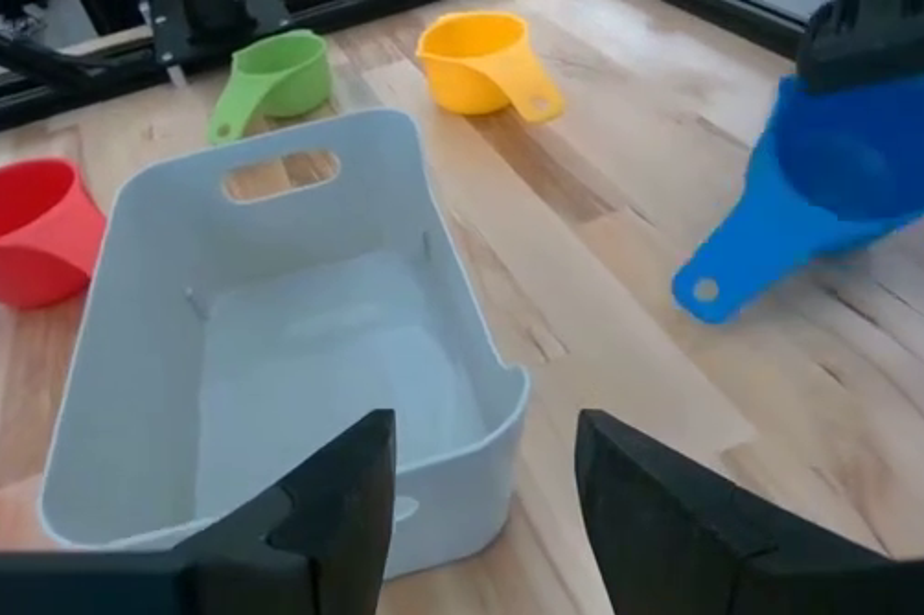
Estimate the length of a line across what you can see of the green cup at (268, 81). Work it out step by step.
True span ≈ 8.7 cm
Endpoints: (218, 101), (326, 60)
Span in the image = √((326 - 218)² + (101 - 60)²) = 116 px
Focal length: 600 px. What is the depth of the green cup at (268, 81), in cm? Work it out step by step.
Depth = focal length · true span / span in the image = 600 · 8.7 / 116 = 45.0 cm
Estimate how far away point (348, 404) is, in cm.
26.9
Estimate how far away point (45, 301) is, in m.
0.344
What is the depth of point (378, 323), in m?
0.300
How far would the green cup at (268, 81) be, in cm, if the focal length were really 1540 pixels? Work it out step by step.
Depth = focal length · true span / span in the image = 1540 · 8.7 / 116 = 115.5 cm
